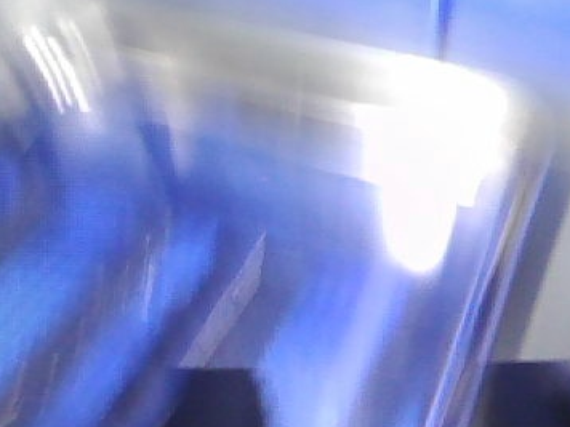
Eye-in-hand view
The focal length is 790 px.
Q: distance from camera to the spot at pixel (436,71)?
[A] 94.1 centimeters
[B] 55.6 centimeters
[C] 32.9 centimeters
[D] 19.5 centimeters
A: [C] 32.9 centimeters
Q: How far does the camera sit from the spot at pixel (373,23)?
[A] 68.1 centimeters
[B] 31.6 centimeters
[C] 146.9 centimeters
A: [B] 31.6 centimeters
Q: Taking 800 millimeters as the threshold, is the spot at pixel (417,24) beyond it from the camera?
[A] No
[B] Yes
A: [A] No
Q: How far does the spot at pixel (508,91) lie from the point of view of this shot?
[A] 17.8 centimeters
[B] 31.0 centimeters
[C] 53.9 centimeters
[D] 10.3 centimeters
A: [B] 31.0 centimeters
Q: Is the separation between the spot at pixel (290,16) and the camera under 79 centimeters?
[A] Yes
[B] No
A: [A] Yes
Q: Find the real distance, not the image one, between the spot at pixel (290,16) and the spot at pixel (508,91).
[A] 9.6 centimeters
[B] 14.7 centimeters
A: [A] 9.6 centimeters
